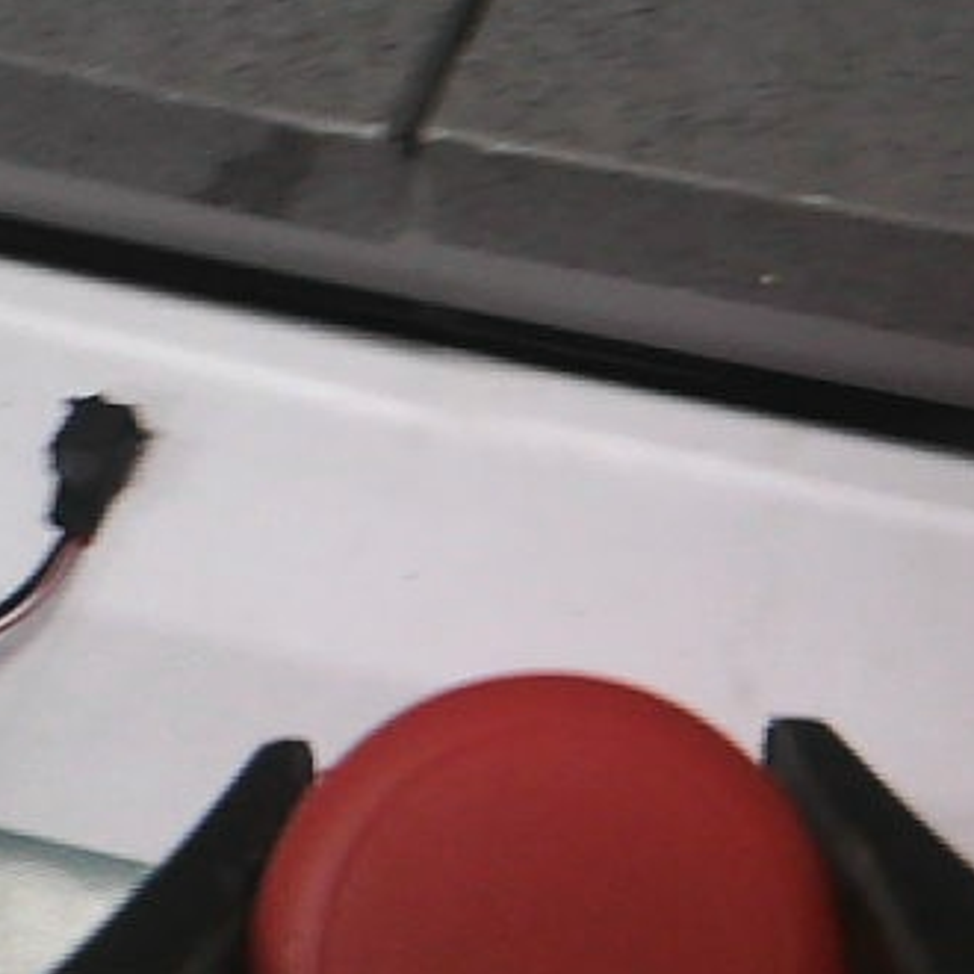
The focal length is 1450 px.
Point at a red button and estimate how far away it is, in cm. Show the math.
Location: (553, 960)
Edges: (255, 932), (836, 932)
Apparent size = 836 - 255 = 581 px
Physical size: about 3.4 cm
Depth = focal length * physical size / apparent size = 1450 * 3.4 / 581 = 8.5 cm
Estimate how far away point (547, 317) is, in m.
0.417
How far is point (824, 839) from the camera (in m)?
0.092
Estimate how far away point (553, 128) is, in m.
0.344
